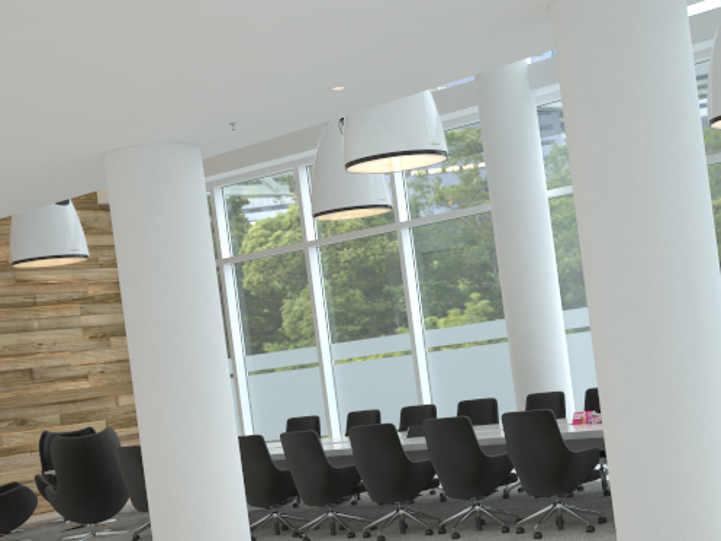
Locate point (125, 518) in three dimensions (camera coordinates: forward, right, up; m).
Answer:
(15.29, -2.78, -2.94)

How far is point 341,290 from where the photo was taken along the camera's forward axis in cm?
1722

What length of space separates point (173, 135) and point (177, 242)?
2.32ft

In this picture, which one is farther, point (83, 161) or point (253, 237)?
point (253, 237)

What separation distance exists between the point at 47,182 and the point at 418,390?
7454 mm

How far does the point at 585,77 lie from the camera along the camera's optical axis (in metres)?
6.10

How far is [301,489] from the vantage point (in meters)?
11.1

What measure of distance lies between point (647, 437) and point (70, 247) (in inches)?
398

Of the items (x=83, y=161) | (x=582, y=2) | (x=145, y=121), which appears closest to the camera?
(x=582, y=2)

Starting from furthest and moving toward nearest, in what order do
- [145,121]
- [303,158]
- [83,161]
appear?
[303,158] > [83,161] > [145,121]

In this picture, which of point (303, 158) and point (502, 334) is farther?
point (303, 158)

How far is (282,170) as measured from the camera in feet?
57.9

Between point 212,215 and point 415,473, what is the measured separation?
8.96 m

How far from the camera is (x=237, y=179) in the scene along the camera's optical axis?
713 inches

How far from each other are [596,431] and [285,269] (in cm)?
869

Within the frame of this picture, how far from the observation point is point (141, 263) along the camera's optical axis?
8700 mm

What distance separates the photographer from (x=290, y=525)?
37.5 ft

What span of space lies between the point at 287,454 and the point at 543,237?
15.2ft

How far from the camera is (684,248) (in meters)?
5.94

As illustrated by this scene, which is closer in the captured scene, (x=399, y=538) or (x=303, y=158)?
(x=399, y=538)

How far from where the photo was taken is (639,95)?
19.6 ft

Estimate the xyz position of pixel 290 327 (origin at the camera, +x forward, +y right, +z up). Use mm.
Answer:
(17801, -951, -785)

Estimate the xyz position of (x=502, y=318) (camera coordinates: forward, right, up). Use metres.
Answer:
(15.56, 1.73, -0.58)
